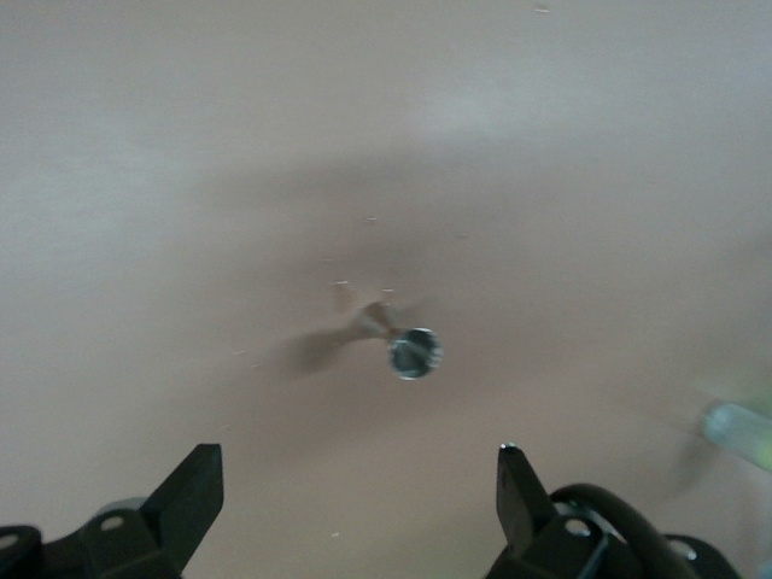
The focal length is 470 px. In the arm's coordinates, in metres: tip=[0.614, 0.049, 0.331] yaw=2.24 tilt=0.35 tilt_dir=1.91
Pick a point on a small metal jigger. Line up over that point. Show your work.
Small metal jigger: pixel (411, 350)
Where the gripper would land: (270, 294)
Offset right in the picture: about 0.112 m
Offset up in the picture: about -0.042 m
Picture right, in the arm's axes = (cos(yaw), sin(yaw)) = (cos(2.24), sin(2.24)) = (-0.620, 0.784)
Picture up, in the arm's axes = (-sin(yaw), cos(yaw)) = (-0.784, -0.620)
Move = offset right * picture right + offset up * picture up = 0.112 * (-0.620, 0.784) + (-0.042) * (-0.784, -0.620) = (-0.037, 0.114) m
New position = tip + move = (0.614, 0.049) + (-0.037, 0.114) = (0.577, 0.163) m
Length of the move = sqrt((-0.037)^2 + 0.114^2) = 0.120 m
Lined up to begin with (within 0.02 m)? 0.120 >= 0.02, so no
